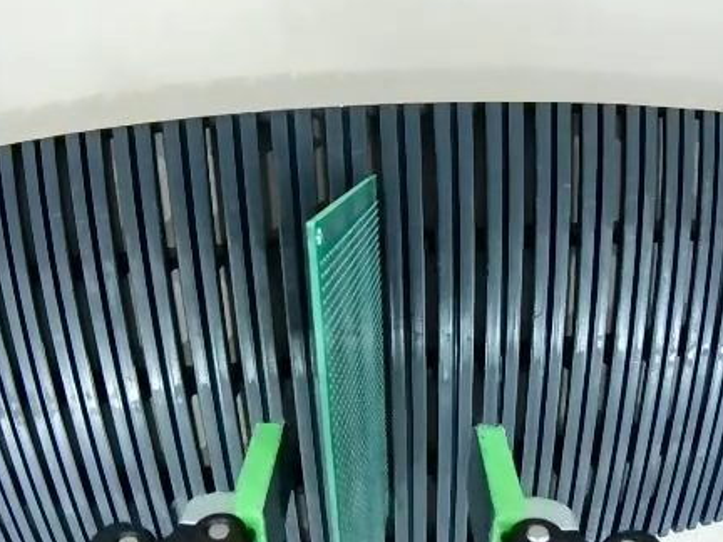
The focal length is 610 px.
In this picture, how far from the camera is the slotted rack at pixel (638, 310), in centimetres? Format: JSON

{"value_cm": 19}

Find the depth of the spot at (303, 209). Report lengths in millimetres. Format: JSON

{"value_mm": 177}

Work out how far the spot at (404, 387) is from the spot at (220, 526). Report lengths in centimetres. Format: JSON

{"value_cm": 10}

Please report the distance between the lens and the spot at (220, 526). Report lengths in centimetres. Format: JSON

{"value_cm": 10}

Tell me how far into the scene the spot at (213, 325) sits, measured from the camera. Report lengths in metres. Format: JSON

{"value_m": 0.18}

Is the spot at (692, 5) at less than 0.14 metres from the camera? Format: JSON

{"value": false}

